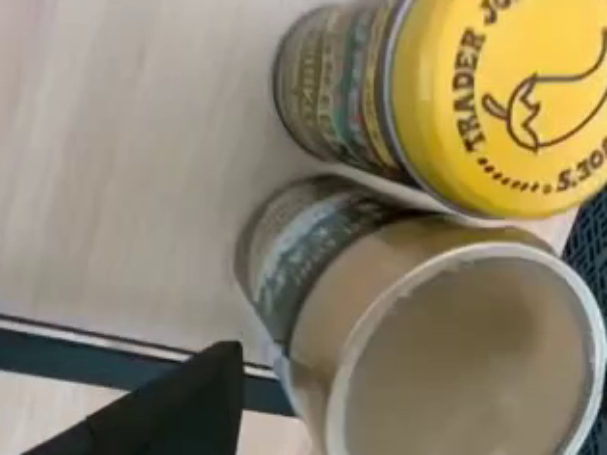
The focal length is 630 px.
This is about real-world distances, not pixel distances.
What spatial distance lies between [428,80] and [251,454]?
340 mm

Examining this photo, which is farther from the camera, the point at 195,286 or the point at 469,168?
the point at 195,286

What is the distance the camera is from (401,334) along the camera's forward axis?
0.353 ft

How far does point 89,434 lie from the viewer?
73 millimetres

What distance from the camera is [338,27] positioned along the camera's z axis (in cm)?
14.5

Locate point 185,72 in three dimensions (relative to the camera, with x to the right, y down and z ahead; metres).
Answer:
(-0.034, -0.046, 0.193)

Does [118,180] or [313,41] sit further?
[118,180]

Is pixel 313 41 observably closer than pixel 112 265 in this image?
Yes

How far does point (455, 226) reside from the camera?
11.5 cm

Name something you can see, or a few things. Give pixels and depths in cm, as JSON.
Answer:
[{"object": "tan-lid jar", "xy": [444, 378], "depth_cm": 11.4}, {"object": "yellow-lid jar", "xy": [521, 58], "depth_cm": 9.5}]

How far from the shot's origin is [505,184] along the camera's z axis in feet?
0.327

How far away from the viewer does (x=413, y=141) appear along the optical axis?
3.99 inches

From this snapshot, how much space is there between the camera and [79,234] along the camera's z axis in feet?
0.636

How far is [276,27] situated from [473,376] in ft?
0.418

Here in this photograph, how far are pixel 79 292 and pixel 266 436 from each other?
22.6 cm

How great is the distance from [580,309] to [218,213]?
0.399 feet

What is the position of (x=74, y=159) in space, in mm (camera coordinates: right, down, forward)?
(-66, -19, 190)

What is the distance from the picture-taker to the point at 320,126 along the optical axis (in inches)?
6.08
